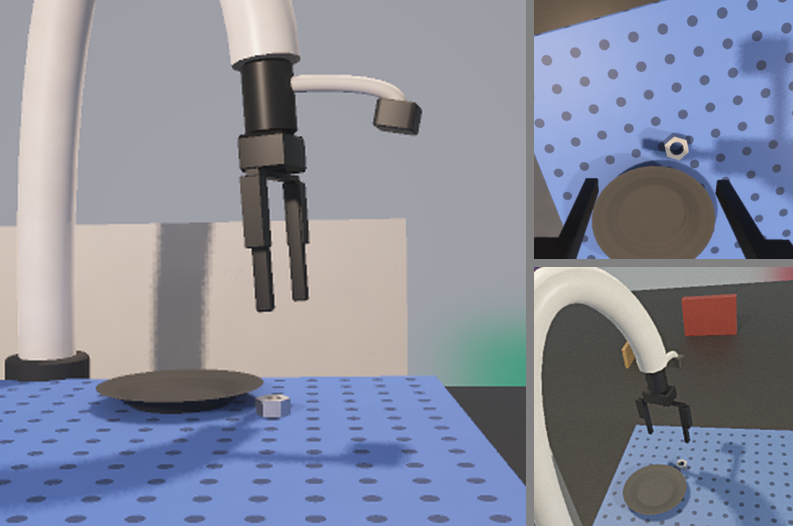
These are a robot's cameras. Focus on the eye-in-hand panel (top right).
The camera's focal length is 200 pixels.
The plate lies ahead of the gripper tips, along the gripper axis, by 7.8 centimetres.
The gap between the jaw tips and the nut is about 8.8 centimetres.
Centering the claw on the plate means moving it 0.0 centimetres to the left and 11.1 centimetres down.
